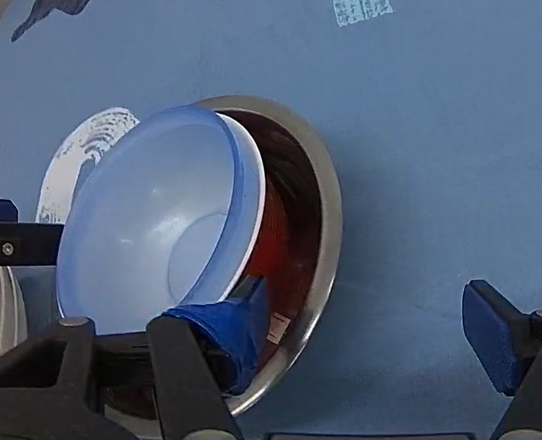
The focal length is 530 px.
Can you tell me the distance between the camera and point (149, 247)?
0.24 meters

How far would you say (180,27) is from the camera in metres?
0.38

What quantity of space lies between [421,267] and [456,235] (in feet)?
0.06

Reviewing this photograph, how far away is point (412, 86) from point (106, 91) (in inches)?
9.45

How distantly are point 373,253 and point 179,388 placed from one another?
0.501 ft

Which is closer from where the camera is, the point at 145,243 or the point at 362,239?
the point at 362,239

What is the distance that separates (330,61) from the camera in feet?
0.92

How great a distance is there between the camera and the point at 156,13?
1.334ft

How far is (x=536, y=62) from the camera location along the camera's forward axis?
0.21m

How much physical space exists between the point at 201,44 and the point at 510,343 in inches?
12.16

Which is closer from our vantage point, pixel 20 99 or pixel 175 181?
pixel 175 181

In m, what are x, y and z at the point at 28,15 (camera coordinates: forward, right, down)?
(0.592, -0.314, -0.240)

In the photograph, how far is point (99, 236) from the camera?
0.24 m

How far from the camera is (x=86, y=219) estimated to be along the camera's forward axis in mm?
237

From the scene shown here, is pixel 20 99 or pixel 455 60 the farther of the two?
pixel 20 99

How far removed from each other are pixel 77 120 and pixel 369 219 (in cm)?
26.2

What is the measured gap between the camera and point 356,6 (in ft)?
0.95

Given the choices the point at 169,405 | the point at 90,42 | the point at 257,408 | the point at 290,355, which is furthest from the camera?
the point at 90,42

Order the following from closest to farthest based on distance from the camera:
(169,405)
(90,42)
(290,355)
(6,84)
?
(169,405), (290,355), (90,42), (6,84)

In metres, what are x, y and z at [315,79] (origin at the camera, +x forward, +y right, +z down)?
(0.279, 0.023, -0.074)

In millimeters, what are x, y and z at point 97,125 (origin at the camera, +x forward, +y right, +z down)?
(369, -126, -64)

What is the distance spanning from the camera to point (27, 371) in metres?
0.08

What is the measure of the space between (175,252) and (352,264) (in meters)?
0.08
